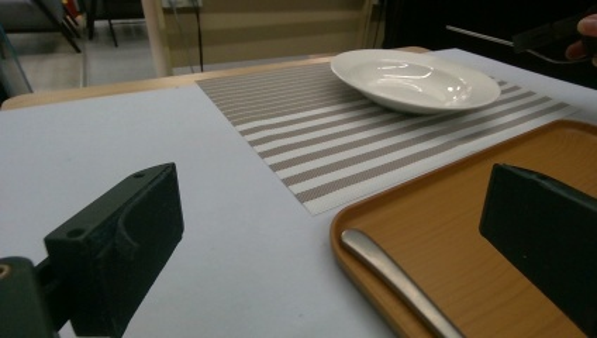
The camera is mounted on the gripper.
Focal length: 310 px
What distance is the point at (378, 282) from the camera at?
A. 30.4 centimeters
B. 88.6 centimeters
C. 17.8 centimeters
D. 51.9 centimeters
C.
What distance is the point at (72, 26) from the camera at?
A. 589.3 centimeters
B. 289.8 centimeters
B.
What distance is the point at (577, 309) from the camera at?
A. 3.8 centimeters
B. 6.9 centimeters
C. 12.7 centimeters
B.
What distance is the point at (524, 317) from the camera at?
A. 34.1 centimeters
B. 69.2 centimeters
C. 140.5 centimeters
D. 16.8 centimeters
D.
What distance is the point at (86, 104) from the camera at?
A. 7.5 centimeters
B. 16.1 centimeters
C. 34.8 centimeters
C.
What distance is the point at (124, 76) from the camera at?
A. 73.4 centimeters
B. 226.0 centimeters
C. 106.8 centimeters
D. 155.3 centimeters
B.
